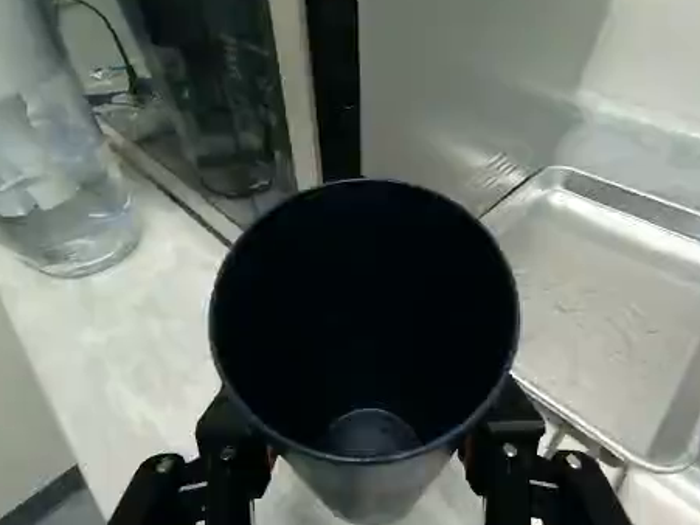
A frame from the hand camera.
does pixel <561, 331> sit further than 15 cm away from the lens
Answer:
Yep
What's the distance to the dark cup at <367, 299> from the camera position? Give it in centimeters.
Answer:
15.7 cm.
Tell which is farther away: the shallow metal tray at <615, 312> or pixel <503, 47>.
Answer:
The shallow metal tray at <615, 312>.
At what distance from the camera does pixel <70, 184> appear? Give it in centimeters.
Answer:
That's 35.8 cm.
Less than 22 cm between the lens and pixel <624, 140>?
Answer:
Nope
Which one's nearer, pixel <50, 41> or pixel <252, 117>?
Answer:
Pixel <252, 117>.
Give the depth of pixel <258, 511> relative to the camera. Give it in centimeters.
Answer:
I'd estimate 23.1 cm.
